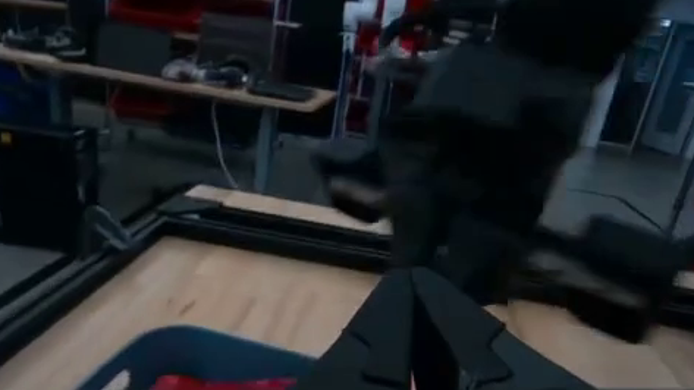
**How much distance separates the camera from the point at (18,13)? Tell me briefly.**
That's 3.12 metres.

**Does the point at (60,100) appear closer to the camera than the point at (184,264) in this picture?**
nope

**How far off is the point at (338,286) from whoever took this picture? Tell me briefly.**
0.49 metres from the camera.

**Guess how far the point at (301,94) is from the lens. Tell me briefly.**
About 2.42 metres from the camera.

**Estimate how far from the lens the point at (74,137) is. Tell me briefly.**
It's 2.02 metres away.

